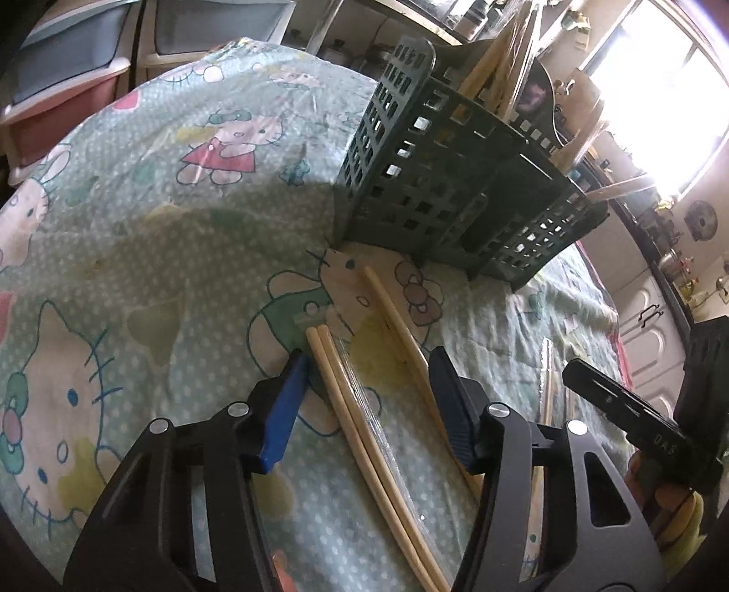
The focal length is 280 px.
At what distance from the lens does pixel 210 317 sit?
10.5 cm

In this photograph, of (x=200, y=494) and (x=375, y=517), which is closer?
(x=200, y=494)

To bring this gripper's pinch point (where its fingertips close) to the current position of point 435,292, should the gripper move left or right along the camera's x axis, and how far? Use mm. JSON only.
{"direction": "right", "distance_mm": 46}

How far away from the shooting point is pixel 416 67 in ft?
0.298

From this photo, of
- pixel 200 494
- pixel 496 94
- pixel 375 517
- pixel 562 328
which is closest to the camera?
pixel 200 494

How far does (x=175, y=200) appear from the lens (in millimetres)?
126

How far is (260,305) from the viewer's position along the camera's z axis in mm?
119

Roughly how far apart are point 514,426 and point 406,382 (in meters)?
0.070

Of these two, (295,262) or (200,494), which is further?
(295,262)

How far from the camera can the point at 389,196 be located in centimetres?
13.9

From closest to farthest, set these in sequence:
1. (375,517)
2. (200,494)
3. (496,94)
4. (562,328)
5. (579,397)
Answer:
1. (200,494)
2. (375,517)
3. (496,94)
4. (579,397)
5. (562,328)

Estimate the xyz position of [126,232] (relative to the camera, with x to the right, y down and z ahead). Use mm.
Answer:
(-120, -30, 103)

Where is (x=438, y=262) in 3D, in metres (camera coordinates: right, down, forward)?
(0.053, -0.020, 0.191)

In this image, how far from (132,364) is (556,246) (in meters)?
0.266

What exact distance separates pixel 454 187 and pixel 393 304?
0.233ft

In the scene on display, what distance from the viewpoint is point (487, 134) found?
107mm

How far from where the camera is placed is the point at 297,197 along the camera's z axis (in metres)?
0.165

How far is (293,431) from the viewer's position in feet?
0.317

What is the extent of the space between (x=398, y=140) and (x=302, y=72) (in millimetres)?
352

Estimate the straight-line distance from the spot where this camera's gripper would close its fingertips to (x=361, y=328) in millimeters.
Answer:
17

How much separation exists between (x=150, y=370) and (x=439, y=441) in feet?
0.430

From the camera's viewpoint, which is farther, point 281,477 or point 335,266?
point 335,266

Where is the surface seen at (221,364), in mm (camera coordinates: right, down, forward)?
(-56, 29, 97)

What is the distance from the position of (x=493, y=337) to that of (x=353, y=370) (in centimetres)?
10.7

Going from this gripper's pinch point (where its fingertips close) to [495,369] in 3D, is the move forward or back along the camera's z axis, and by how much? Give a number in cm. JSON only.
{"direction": "forward", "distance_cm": 3.1}

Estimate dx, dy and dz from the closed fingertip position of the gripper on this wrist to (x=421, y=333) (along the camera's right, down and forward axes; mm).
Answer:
(32, -12, 20)

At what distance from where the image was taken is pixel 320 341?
12.0cm
